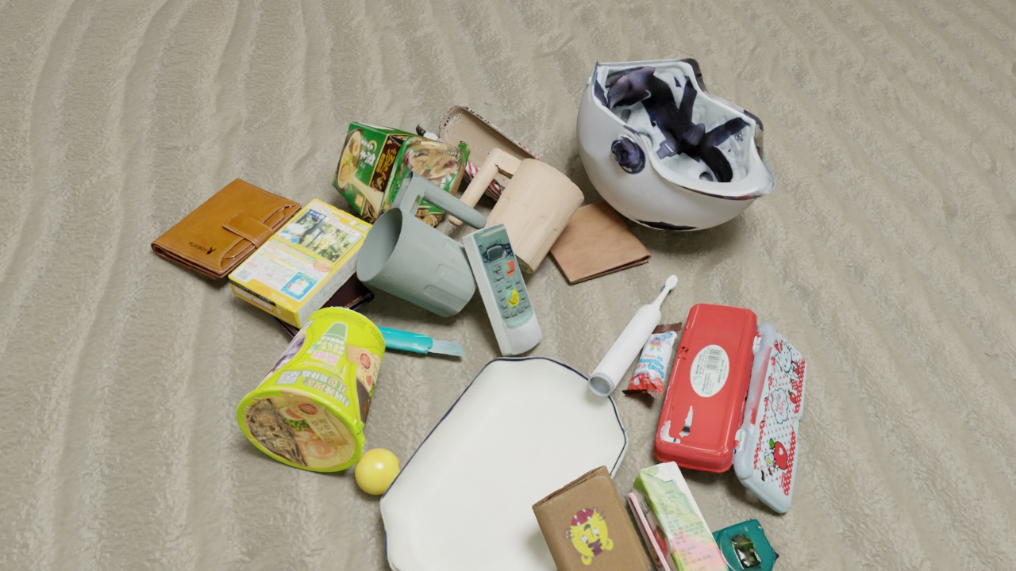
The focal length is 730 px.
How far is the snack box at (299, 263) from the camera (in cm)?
76.2
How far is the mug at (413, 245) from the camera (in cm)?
75.5
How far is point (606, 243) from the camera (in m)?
0.872
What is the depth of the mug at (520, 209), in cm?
82.7
